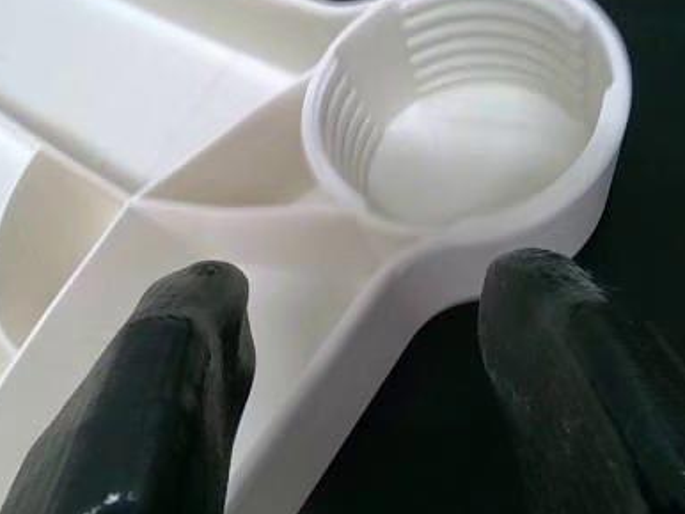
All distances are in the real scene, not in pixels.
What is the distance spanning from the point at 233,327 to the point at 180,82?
0.129 meters

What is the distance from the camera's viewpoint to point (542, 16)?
5.54 inches

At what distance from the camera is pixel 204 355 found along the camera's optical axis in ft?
0.237

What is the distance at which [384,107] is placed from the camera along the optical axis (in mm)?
157

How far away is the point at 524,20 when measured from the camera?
143 mm

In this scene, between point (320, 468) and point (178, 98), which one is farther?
point (178, 98)

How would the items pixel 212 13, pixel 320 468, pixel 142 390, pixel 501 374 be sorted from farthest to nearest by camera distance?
pixel 212 13, pixel 320 468, pixel 501 374, pixel 142 390

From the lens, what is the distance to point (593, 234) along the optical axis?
0.143 m

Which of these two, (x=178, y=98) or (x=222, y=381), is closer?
(x=222, y=381)

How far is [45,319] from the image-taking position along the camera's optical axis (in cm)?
13.9

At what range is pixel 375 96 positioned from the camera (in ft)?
0.507

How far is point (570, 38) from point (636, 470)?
101mm

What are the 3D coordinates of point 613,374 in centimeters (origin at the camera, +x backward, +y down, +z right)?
(-6.8, 1.1, 2.5)

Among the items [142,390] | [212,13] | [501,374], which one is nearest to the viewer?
[142,390]

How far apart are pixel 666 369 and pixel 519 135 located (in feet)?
0.282

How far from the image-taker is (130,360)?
70 millimetres

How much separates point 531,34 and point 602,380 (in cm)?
9.6

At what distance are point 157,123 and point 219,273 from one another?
0.362 ft

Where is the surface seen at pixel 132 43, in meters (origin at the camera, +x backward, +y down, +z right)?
(-0.206, -0.062, -0.061)

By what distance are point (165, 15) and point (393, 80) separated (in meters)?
0.084

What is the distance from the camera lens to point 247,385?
9.4 cm

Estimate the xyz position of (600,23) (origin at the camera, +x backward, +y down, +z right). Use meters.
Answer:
(-0.135, -0.043, 0.048)

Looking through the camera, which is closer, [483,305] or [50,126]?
[483,305]
